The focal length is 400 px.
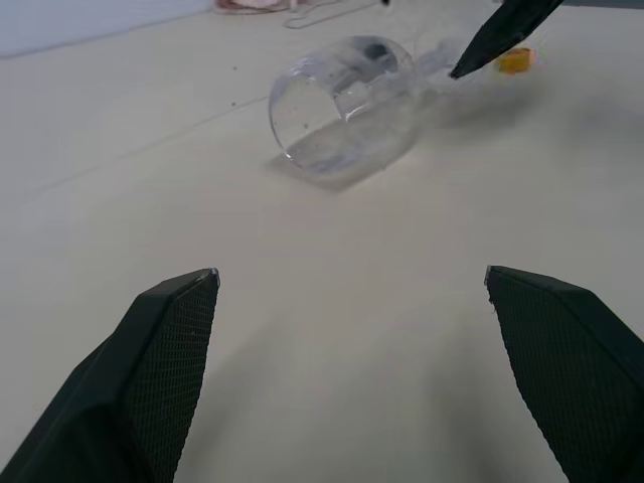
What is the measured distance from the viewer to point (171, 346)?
0.235 ft

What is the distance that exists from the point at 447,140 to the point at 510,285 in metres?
0.198

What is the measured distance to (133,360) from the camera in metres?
0.061

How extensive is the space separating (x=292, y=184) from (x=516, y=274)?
0.166m

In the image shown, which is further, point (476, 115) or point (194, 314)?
point (476, 115)

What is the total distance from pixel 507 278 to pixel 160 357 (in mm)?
75

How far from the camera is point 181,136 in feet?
0.981

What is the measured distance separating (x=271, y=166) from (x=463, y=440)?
19.4 cm

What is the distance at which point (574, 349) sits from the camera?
0.069 m

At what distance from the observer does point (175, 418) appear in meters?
0.071

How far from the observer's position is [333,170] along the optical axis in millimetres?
248

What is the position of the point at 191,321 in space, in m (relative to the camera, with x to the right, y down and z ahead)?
(-0.027, 0.017, 0.084)

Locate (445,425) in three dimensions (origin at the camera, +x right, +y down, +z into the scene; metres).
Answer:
(0.035, 0.053, 0.114)

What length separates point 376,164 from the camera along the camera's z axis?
0.251 m

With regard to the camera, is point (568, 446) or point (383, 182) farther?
point (383, 182)

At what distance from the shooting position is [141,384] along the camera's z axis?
2.40 inches

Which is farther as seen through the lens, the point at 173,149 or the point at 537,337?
the point at 173,149

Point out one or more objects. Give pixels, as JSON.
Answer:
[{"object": "little orange cap", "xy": [513, 61]}]
